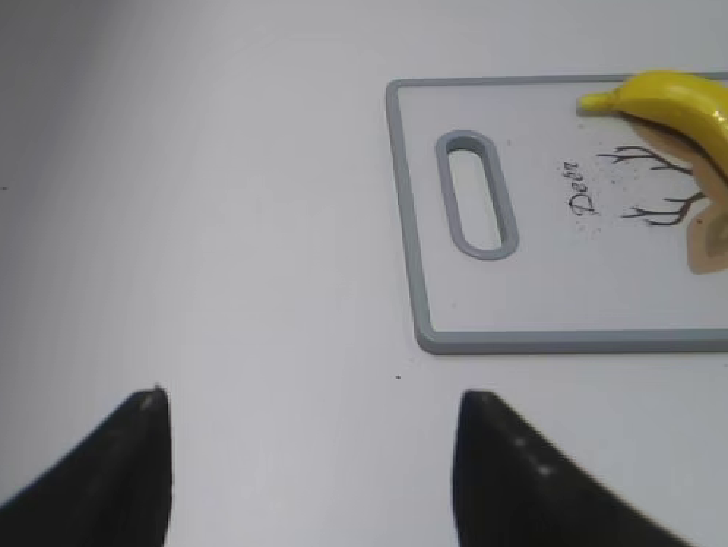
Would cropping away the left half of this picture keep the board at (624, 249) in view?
yes
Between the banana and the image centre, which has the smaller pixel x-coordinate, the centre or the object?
the centre
